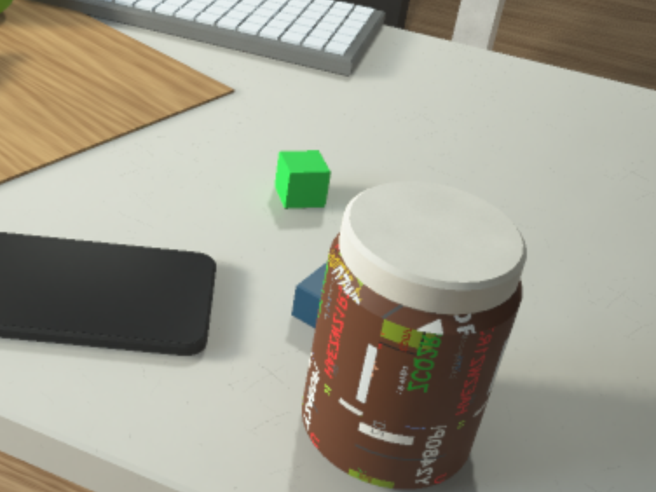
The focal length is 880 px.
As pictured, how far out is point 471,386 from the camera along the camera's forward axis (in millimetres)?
347

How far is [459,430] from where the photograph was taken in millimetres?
362

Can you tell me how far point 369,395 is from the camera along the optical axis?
1.141 ft

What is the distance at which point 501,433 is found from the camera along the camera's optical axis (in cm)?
41.6

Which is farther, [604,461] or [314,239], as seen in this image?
[314,239]

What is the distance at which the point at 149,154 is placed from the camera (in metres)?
0.569

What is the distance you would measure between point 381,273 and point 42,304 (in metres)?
0.191

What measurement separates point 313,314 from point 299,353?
0.88 inches

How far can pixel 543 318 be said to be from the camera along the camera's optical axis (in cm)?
49.0

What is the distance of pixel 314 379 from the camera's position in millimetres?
374

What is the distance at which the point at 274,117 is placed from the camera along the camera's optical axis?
63.5 cm

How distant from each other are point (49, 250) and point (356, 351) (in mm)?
202

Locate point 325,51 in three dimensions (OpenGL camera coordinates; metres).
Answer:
(-0.002, 0.159, -0.711)

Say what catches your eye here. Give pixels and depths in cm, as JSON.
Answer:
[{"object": "keyboard", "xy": [198, 6], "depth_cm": 74.7}]

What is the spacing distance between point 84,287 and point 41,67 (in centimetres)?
27.3

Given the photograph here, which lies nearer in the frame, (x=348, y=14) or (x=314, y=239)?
(x=314, y=239)

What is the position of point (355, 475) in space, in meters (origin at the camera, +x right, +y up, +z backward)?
(0.011, -0.095, -0.373)
